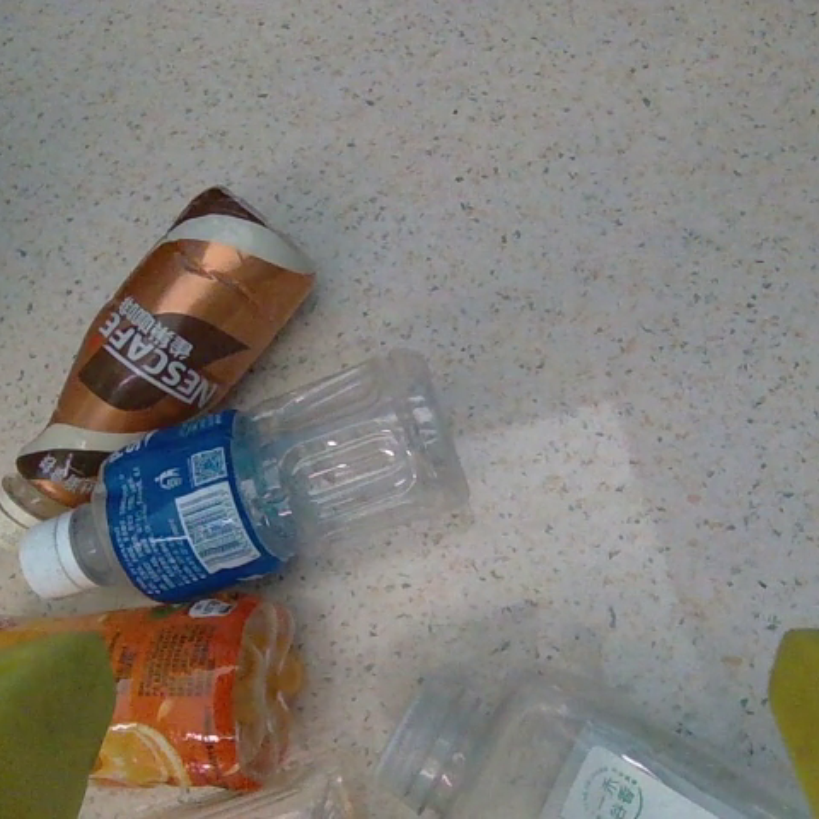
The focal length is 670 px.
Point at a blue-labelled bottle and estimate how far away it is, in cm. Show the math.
Location: (248, 487)
Endpoints: (21, 568), (444, 425)
Size in pixels = √((444 - 21)² + (568 - 425)²) = 447 px
Actual size ≈ 15.9 cm
Depth = focal length · actual size / size in pixels = 670 · 15.9 / 447 = 23.8 cm
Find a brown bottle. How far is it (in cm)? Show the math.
Location: (162, 350)
Endpoints: (9, 547), (268, 226)
Size in pixels = √((268 - 9)² + (547 - 226)²) = 412 px
Actual size ≈ 16.0 cm
Depth = focal length · actual size / size in pixels = 670 · 16.0 / 412 = 26.0 cm
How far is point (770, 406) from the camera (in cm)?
27.1
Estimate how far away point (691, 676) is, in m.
0.245
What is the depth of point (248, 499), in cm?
22.0
